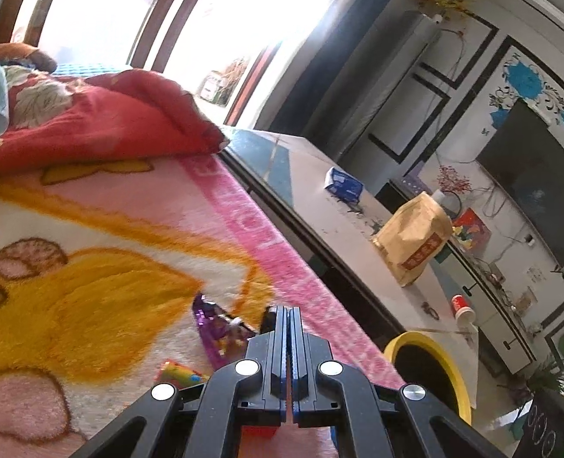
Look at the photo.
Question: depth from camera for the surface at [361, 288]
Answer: The surface at [361, 288] sits about 65.7 cm away.

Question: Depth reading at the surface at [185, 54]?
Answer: 194.8 cm from the camera.

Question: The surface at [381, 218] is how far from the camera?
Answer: Roughly 110.9 cm from the viewpoint.

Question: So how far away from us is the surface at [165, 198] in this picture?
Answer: Roughly 30.9 cm.

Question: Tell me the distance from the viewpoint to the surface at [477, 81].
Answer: Depth: 157.4 cm.

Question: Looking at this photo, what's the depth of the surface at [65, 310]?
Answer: Around 15.2 cm.

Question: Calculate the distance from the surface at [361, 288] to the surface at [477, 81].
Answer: Close to 226.1 cm.

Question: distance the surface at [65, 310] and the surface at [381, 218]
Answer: Roughly 113.7 cm.

